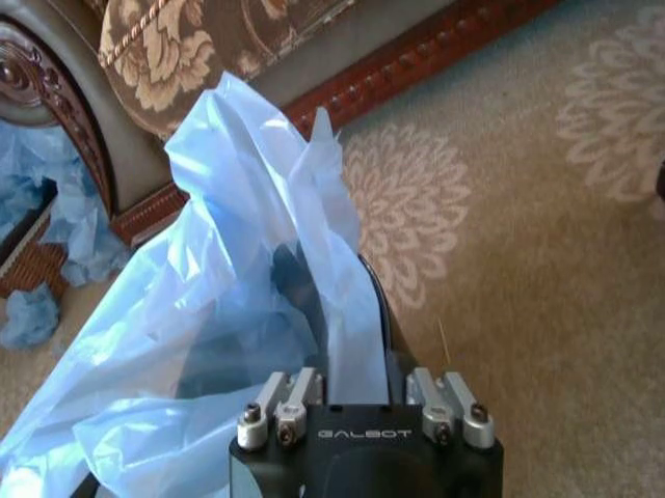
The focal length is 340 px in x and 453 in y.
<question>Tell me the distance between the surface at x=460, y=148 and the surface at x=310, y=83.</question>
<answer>Somewhere around 33.3 cm.</answer>
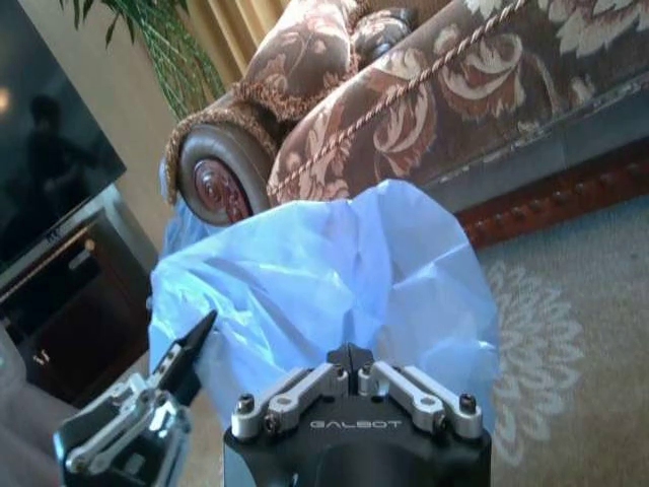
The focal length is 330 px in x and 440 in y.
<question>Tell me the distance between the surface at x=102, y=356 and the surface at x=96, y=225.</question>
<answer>Somewhere around 58.2 cm.</answer>
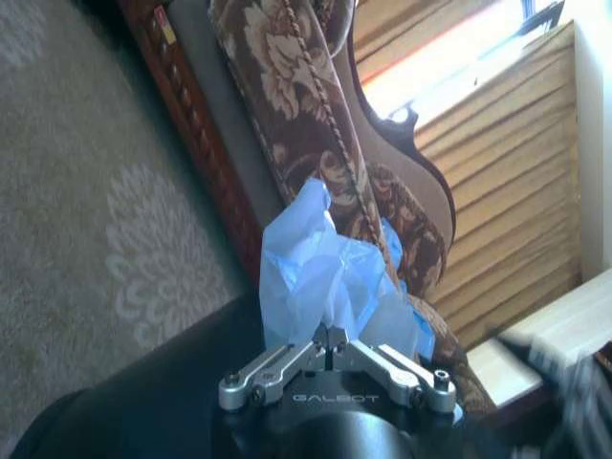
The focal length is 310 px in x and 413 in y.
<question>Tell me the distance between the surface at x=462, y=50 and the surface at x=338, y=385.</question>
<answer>Somewhere around 248.4 cm.</answer>
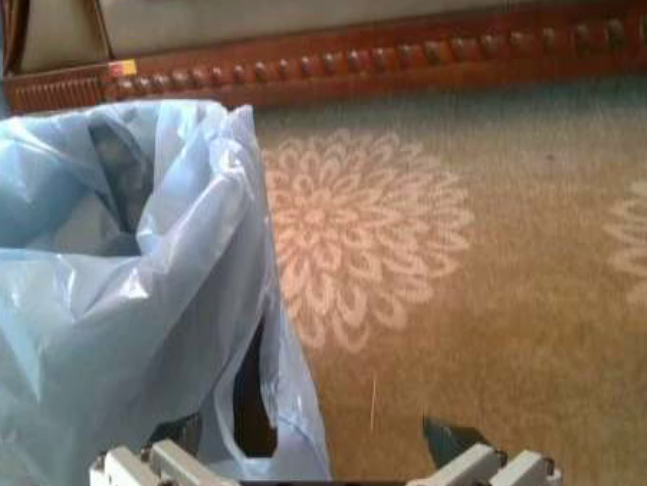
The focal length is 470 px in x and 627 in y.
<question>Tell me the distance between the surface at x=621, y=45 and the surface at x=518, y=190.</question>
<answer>Somewhere around 20.0 cm.</answer>
